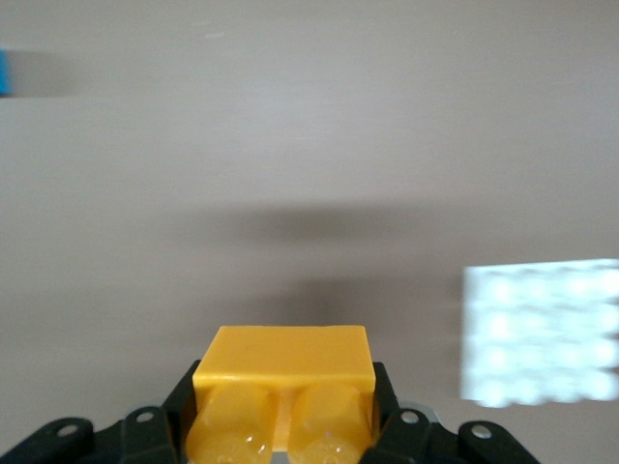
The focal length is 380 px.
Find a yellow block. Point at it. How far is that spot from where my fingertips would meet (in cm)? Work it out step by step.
Where the fingertips would meet: pixel (289, 377), depth: about 16.4 cm
Yellow block: pixel (278, 389), depth: about 12.5 cm
Ahead = object depth - fingertip depth = 12.5 - 16.4 = -3.9 cm
Right of the fingertips: about -0.1 cm
Down from the fingertips: about -1.1 cm
Total distance = sqrt(ahead^2 + right^2 + down^2) = sqrt((-3.9)^2 + (-0.1)^2 + (-1.1)^2) = 4.1 cm
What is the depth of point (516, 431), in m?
0.352
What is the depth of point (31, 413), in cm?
33.4
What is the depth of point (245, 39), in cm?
27.9
